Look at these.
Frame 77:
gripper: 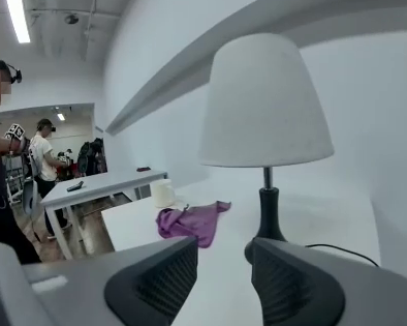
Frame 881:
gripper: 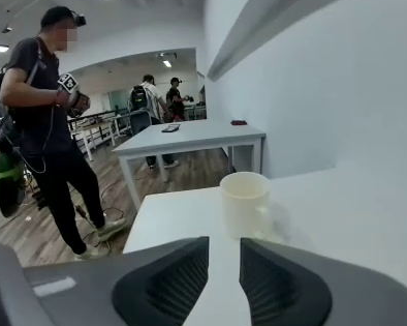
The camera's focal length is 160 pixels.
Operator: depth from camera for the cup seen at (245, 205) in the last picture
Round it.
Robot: 8 in
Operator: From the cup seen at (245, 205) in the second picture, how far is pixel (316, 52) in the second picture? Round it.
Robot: 23 in
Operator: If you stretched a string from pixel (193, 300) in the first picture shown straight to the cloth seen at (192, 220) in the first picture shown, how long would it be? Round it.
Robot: 8 in
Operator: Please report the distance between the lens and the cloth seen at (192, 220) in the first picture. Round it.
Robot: 15 in
